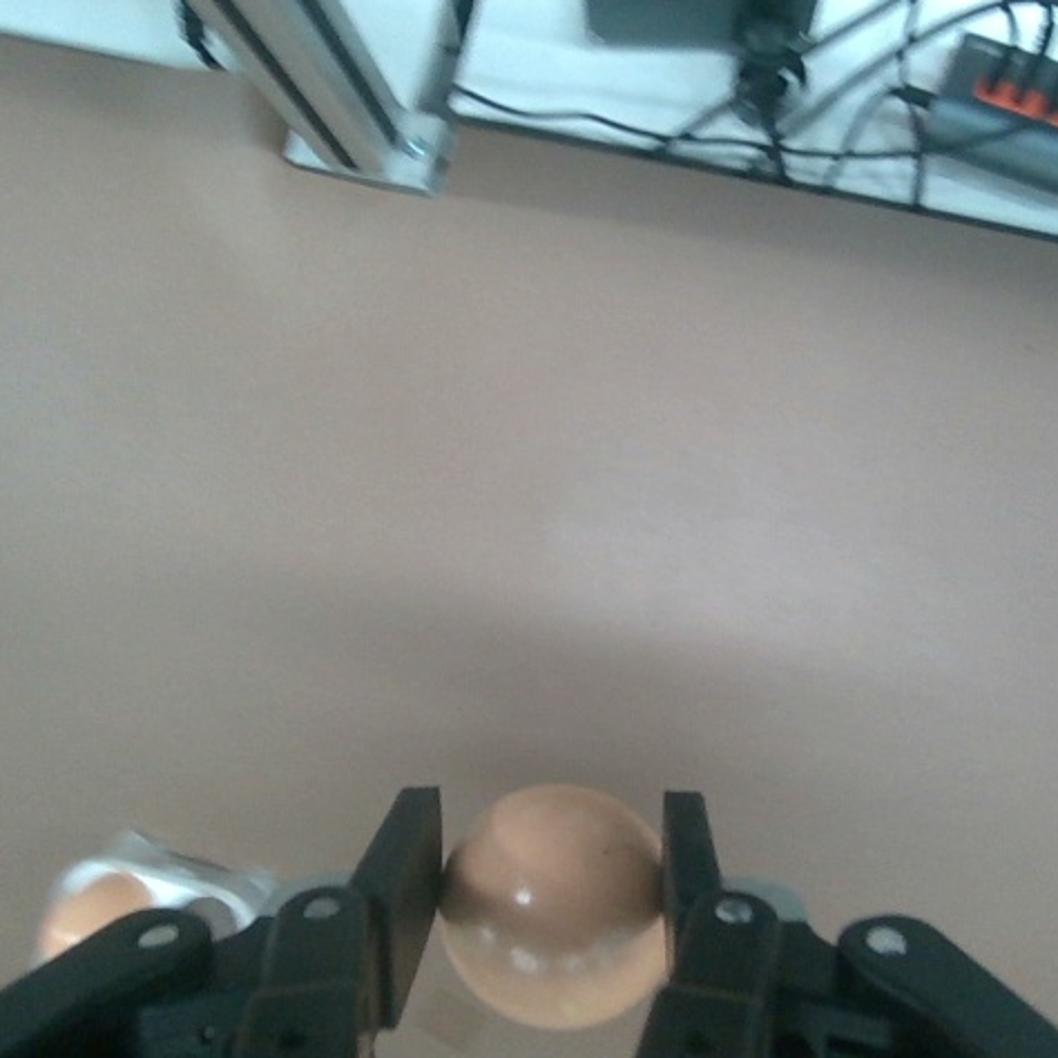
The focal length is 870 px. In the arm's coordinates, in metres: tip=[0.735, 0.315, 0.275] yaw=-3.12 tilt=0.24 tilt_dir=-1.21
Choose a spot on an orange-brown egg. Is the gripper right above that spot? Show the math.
Orange-brown egg: pixel (554, 907)
Spot straight below the gripper: (555, 842)
Error right in the image ≈ 0.002 m
Error up in the image ≈ -0.006 m
Image right, in the arm's axes = (cos(yaw), sin(yaw)) = (cos(-3.12), sin(-3.12)) = (-1.000, -0.022)
Image up, in the arm's axes = (-sin(yaw), cos(yaw)) = (0.022, -1.000)
Move = error right * image right + error up * image up = 0.002 * (-1.000, -0.022) + (-0.006) * (0.022, -1.000) = (-0.002, 0.006) m
New position = tip + move = (0.735, 0.315) + (-0.002, 0.006) = (0.733, 0.321) m
Length of the move = sqrt((-0.002)^2 + 0.006^2) = 0.006 m
Lined up (within 0.02 m)? 0.006 < 0.02, so yes
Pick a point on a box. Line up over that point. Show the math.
Box: pixel (114, 893)
Spot straight below the gripper: (555, 842)
Error right in the image ≈ -0.245 m
Error up in the image ≈ -0.082 m
Image right, in the arm's axes = (cos(yaw), sin(yaw)) = (cos(-3.12), sin(-3.12)) = (-1.000, -0.022)
Image up, in the arm's axes = (-sin(yaw), cos(yaw)) = (0.022, -1.000)
Move = error right * image right + error up * image up = -0.245 * (-1.000, -0.022) + (-0.082) * (0.022, -1.000) = (0.243, 0.087) m
New position = tip + move = (0.735, 0.315) + (0.243, 0.087) = (0.978, 0.402) m
Length of the move = sqrt(0.243^2 + 0.087^2) = 0.258 m
Lined up to begin with (within 0.02 m)? 0.258 >= 0.02, so no
